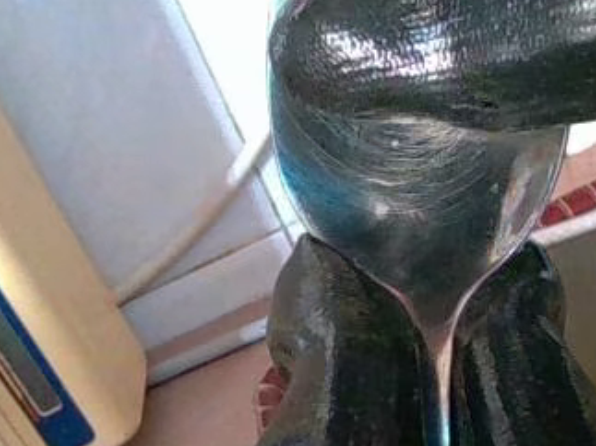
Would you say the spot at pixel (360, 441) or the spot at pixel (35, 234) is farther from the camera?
The spot at pixel (35, 234).
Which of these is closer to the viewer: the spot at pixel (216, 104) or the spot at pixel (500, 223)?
The spot at pixel (500, 223).
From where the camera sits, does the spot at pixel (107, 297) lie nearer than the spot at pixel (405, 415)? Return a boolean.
False
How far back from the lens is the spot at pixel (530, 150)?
76 mm.
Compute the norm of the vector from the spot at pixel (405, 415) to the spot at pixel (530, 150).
31 mm.
